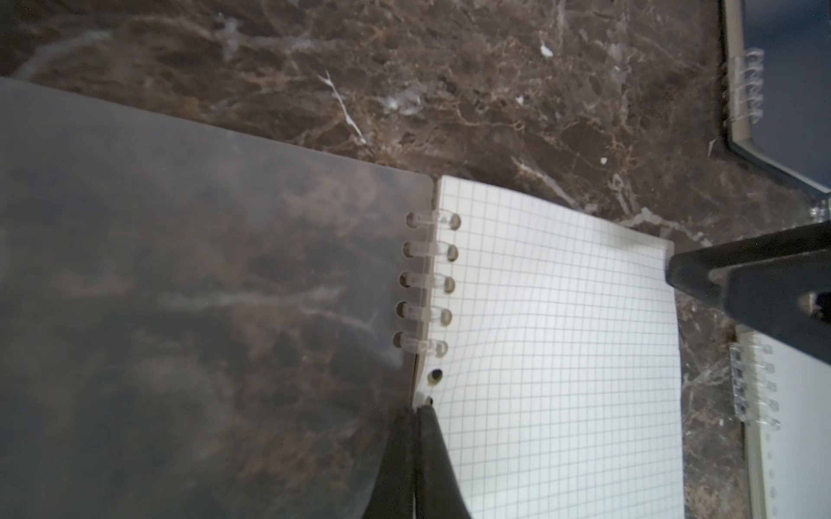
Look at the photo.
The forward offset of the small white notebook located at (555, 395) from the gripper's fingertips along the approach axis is two centimetres.
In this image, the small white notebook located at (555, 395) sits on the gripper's right.
